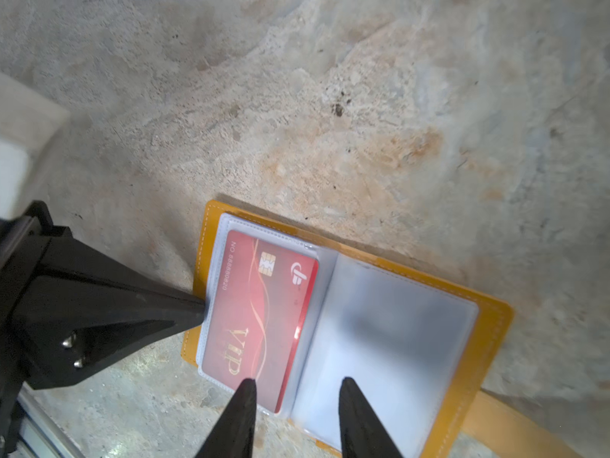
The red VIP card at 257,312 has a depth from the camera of 5.4 inches.
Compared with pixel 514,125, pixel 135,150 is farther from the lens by 2.5 inches.
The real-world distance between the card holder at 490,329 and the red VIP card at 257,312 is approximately 4.3 inches.
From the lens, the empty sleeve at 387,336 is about 4.8 inches away.
